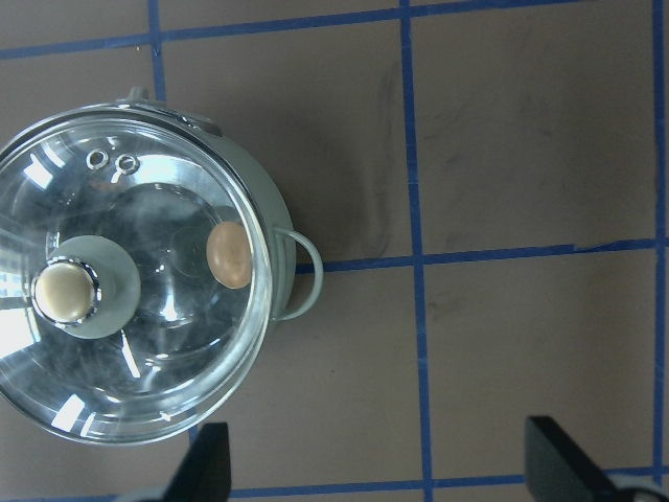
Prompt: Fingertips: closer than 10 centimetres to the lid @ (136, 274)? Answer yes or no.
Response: no

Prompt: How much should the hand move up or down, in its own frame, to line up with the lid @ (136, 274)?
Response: 2.7 centimetres up

